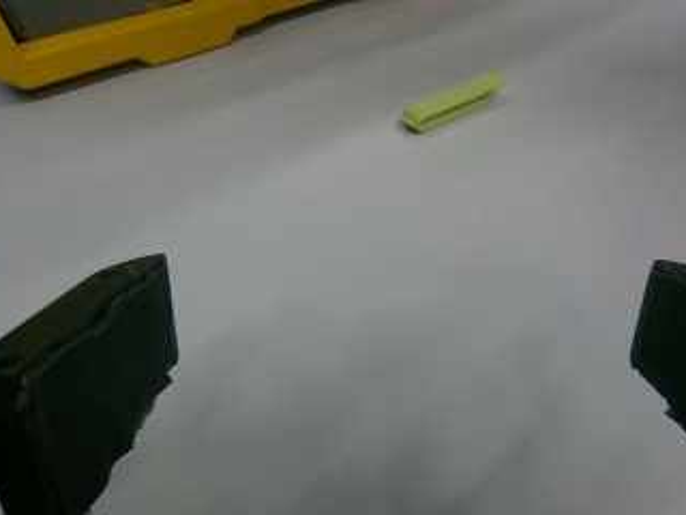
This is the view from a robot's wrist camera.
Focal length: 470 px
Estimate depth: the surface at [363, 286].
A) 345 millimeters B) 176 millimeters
B
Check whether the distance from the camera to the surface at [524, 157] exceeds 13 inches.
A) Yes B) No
B
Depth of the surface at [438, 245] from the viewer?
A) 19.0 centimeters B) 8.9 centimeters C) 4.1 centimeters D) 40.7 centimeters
A
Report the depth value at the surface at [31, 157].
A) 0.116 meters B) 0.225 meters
B
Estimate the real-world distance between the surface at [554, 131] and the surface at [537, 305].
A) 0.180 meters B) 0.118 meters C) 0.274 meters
B
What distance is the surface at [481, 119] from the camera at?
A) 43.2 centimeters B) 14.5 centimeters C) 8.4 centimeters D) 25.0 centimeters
D
